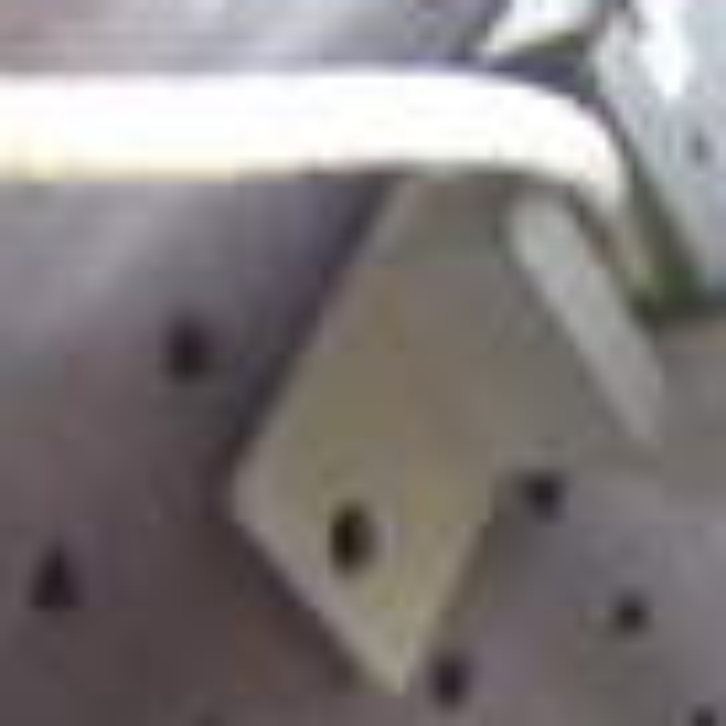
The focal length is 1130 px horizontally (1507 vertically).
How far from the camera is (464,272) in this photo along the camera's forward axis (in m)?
0.120

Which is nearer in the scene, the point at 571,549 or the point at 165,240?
the point at 165,240

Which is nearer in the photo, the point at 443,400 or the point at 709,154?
the point at 443,400

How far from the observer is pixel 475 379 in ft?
0.437

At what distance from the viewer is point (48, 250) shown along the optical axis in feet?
0.378

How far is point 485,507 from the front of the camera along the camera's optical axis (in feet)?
0.473

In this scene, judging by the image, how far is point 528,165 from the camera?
0.112 metres

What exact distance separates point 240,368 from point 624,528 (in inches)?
2.62

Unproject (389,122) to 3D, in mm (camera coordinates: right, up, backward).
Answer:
(2, 16, -97)

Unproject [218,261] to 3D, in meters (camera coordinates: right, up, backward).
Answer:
(-0.016, 0.009, -0.127)

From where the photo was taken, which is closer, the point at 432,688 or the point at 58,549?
the point at 58,549

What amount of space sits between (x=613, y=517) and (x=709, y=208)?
0.045 metres

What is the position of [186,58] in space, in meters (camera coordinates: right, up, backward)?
(-0.020, 0.026, -0.124)

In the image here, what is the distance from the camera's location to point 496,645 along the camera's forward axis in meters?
0.151

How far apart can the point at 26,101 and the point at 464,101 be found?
0.040 metres

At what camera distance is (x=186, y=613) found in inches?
4.92

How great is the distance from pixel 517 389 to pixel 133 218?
4.6cm

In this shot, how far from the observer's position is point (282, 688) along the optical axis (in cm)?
13.2

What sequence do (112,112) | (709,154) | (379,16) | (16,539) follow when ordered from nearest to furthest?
(112,112) < (16,539) < (379,16) < (709,154)

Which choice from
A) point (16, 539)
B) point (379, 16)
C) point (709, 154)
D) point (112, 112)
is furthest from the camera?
point (709, 154)

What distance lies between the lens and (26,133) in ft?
0.271

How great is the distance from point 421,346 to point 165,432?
3.3 centimetres

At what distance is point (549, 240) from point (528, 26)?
1.61 inches
